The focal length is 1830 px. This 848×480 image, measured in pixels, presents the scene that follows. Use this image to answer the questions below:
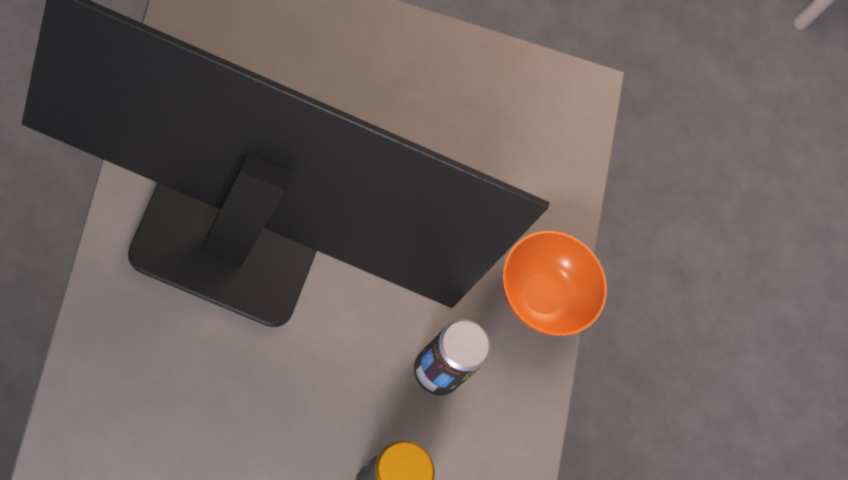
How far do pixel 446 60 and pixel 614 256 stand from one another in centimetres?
99.8

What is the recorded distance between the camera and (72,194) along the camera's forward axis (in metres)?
3.145

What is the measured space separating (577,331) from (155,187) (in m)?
0.570

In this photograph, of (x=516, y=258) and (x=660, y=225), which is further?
(x=660, y=225)

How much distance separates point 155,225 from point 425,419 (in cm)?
41.9

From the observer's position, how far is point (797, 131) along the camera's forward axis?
142.18 inches

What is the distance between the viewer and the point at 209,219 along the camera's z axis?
7.580 ft

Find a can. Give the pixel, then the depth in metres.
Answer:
[452, 357], 2.217 metres

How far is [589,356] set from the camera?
3.316 meters

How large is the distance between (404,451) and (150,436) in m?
0.309

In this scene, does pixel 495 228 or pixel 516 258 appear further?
pixel 516 258

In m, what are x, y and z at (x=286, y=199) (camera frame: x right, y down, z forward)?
(-0.161, -0.047, 2.140)

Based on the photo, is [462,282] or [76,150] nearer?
[462,282]

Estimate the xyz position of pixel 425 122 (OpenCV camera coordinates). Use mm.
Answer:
(2, -158, 2456)

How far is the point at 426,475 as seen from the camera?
2.169m

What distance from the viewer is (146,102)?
2033 mm

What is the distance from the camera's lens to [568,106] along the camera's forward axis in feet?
8.290

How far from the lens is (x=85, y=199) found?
3148 millimetres

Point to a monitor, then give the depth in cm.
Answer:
(260, 172), 205.6 cm
